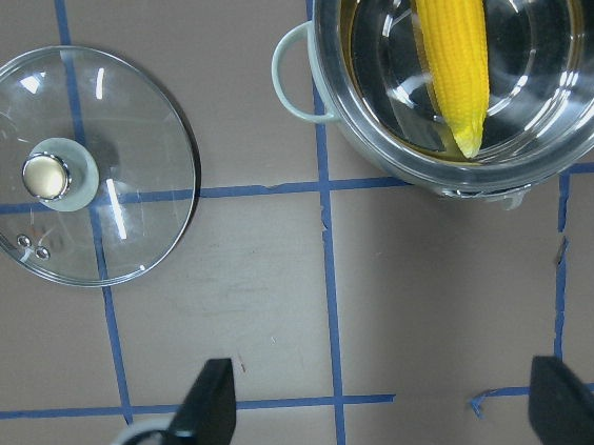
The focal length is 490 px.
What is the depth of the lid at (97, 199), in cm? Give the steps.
True size ≈ 23.7 cm
Edge pixels: (97, 51), (97, 285)
Size in pixels = 285 − 51 = 234 px
Distance = focal length × true size ÷ size in pixels = 490 × 23.7 ÷ 234 = 49.6 cm
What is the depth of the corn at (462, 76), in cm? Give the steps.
True size ≈ 4.4 cm
Edge pixels: (433, 80), (488, 74)
Size in pixels = √((488 − 433)² + (80 − 74)²) = 55 px
Distance = focal length × true size ÷ size in pixels = 490 × 4.4 ÷ 55 = 39.2 cm
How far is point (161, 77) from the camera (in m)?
0.481
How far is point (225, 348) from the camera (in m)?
0.540
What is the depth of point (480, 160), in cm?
41.4
